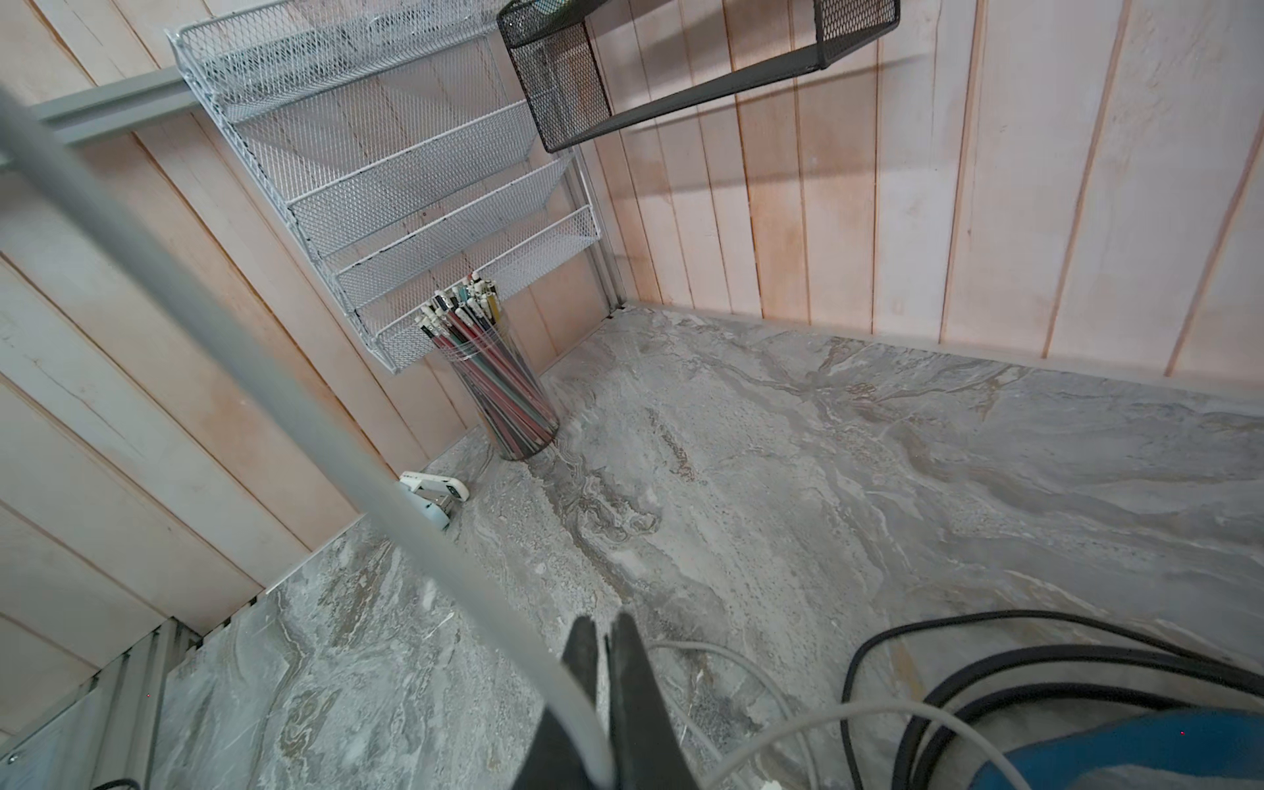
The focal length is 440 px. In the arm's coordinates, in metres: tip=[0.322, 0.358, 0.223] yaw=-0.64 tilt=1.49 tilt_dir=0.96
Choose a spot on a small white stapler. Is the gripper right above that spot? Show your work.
Small white stapler: at (435, 492)
Where the gripper would land: below the image
Error right in the image ≈ -0.260 m
Error up in the image ≈ 0.315 m
Image right, in the arm's axes = (cos(yaw), sin(yaw)) = (cos(-0.64), sin(-0.64)) = (0.802, -0.597)
Image up, in the arm's axes = (-sin(yaw), cos(yaw)) = (0.597, 0.802)
Move = error right · image right + error up · image up = -0.260 · (0.802, -0.597) + 0.315 · (0.597, 0.802) = (-0.020, 0.408) m
Goal = tip + move = (0.322, 0.358) + (-0.020, 0.408) = (0.302, 0.766) m
Length of the move = √((-0.020)² + 0.408²) = 0.408 m
Lined up (within 0.02 m)? 0.408 ≥ 0.02, so no
